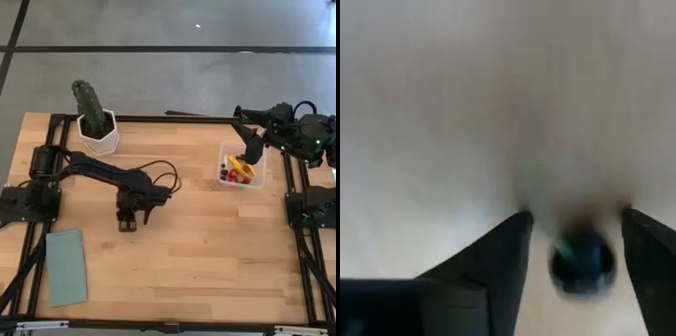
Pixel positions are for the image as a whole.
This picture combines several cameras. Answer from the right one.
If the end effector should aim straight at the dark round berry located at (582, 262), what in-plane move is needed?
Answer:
0.3 cm to the right, 1.9 cm down
